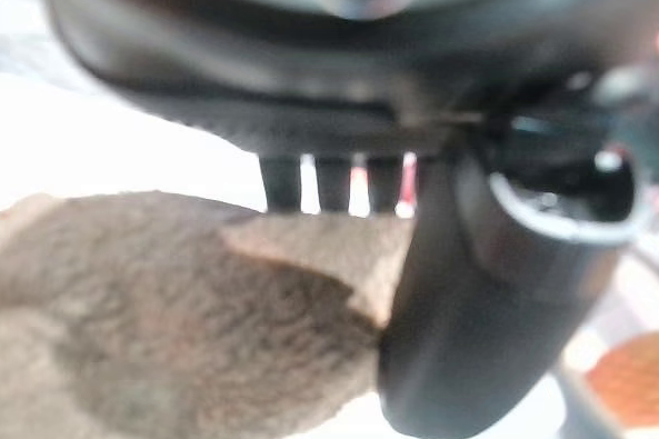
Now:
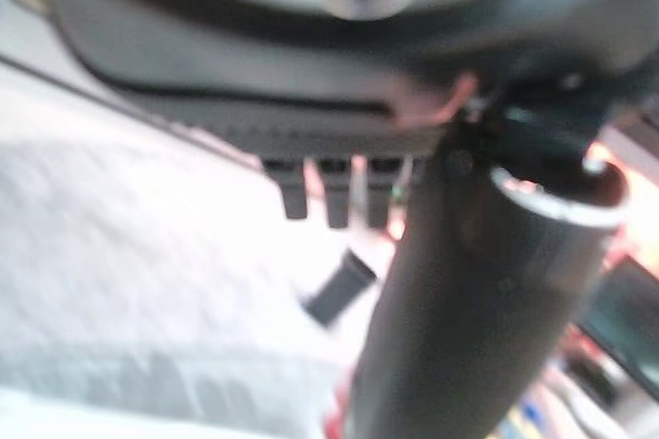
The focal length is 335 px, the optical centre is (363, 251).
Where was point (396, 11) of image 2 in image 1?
on the gripper
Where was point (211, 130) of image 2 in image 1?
on the gripper
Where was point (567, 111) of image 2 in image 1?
on the gripper
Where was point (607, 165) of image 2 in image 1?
on the gripper
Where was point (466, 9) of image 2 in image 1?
on the gripper
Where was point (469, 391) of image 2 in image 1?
on the gripper
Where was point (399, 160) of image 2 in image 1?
on the gripper
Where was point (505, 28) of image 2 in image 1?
on the gripper
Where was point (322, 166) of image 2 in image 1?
on the gripper
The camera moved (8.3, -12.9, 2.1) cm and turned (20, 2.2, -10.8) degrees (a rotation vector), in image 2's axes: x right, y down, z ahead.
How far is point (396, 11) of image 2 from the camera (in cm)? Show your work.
In image 1: it moves with the camera, so can't triangulate
Depth ≈ 4.4 cm
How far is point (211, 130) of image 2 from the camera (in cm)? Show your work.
In image 1: it moves with the camera, so can't triangulate
Depth ≈ 6.5 cm
